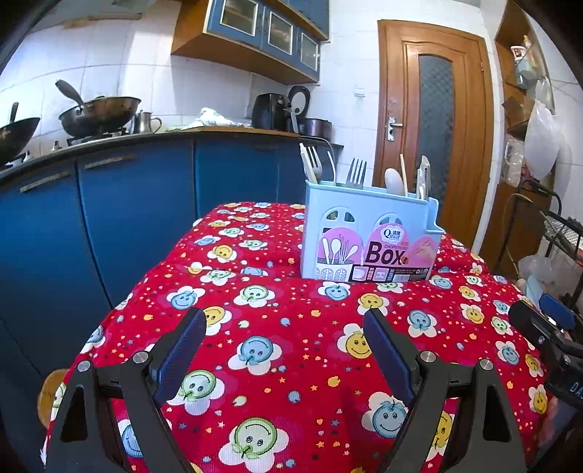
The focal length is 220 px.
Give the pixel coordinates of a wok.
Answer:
(98, 115)

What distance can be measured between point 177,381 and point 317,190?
8.29 inches

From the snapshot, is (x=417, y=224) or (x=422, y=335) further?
(x=417, y=224)

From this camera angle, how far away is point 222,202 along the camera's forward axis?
811mm

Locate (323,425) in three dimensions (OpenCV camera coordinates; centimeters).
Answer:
(2.3, 10.9, 10.7)

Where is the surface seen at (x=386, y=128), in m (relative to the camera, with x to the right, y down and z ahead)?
(0.701, -0.844, 1.299)

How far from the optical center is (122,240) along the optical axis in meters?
0.516

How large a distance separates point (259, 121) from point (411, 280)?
4.218 feet

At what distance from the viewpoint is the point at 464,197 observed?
116.2 centimetres

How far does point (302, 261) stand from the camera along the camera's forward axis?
0.907ft

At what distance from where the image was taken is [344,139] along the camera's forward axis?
1518 mm

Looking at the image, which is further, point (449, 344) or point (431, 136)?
point (431, 136)

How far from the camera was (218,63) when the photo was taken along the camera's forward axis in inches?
38.82

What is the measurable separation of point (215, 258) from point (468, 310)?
0.336 meters

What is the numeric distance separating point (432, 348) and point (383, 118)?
1606 mm

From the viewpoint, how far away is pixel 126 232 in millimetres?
522

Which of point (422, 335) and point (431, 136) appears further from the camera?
point (431, 136)

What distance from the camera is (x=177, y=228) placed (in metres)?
0.676
